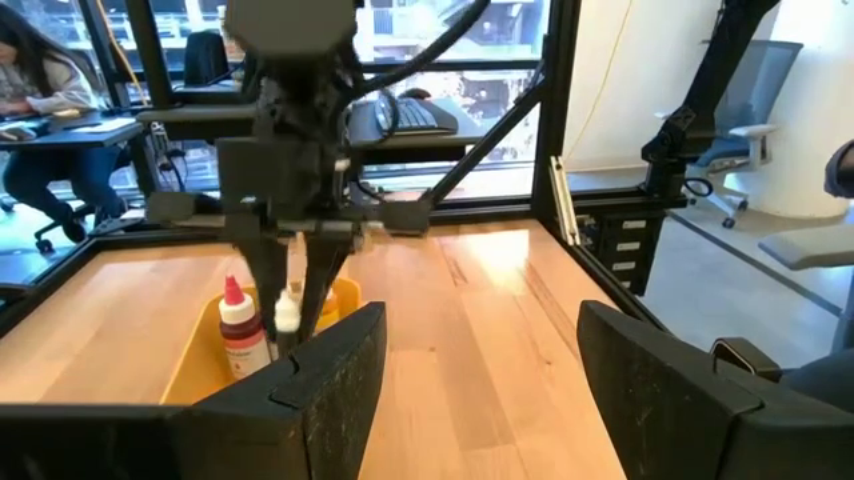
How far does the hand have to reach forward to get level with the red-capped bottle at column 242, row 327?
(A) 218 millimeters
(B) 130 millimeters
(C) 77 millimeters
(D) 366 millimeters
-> A
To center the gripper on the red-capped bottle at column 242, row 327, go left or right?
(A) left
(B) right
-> A
